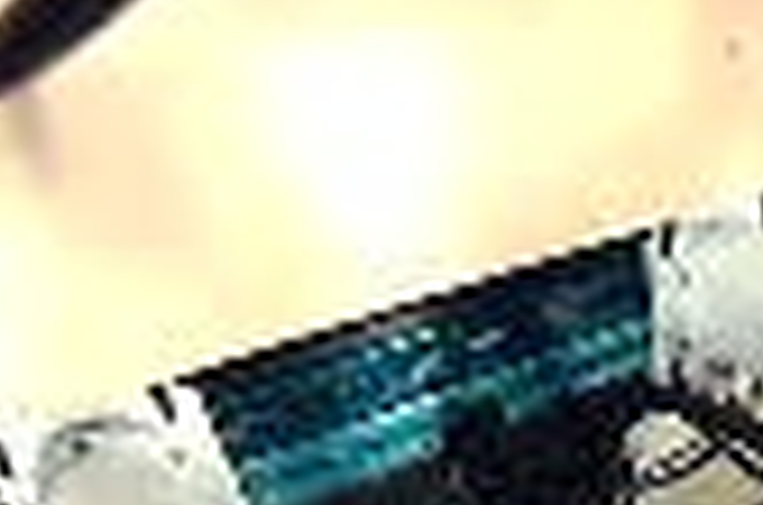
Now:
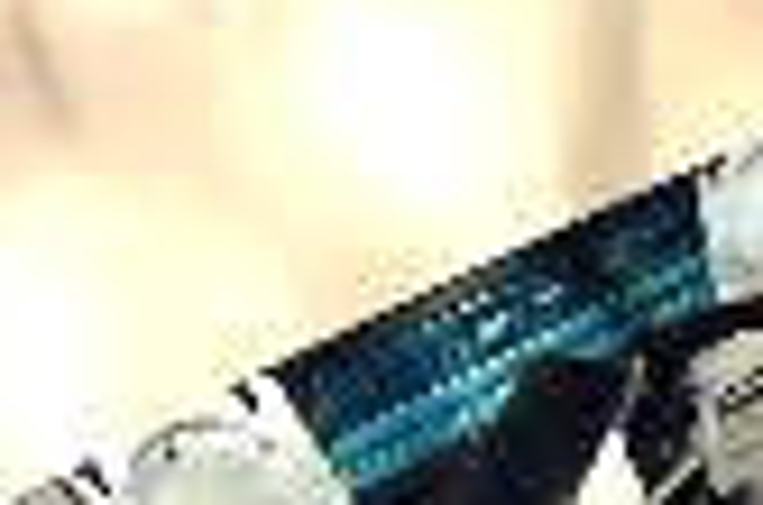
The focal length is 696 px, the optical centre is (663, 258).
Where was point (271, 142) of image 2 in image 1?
[215, 152]
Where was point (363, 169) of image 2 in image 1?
[304, 192]
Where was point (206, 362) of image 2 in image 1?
[127, 371]
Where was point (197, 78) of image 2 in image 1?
[150, 76]
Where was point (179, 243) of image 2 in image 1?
[109, 241]
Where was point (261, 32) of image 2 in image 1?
[221, 39]
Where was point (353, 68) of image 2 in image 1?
[308, 89]
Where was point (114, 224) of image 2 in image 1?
[48, 213]
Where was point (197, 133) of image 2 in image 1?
[143, 132]
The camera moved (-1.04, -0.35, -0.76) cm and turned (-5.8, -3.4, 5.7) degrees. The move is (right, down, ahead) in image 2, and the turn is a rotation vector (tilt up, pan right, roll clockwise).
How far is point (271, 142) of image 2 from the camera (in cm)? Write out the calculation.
Match in image 1: (215, 152)
Lens distortion: too large to triangulate
Estimated depth: about 30.8 cm
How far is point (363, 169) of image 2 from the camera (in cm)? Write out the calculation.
Match in image 1: (304, 192)
Lens distortion: too large to triangulate
Estimated depth: about 34.0 cm
